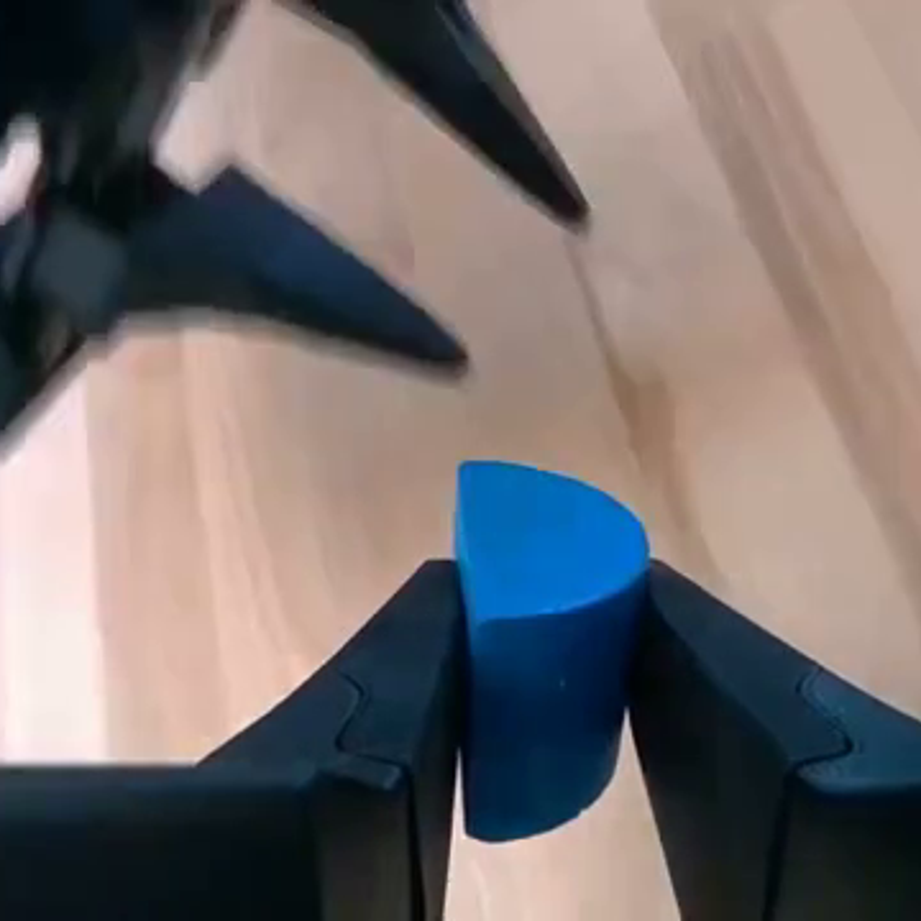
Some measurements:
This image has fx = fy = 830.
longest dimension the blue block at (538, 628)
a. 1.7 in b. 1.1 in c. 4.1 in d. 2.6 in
a.
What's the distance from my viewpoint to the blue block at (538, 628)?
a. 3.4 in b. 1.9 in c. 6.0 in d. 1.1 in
a.
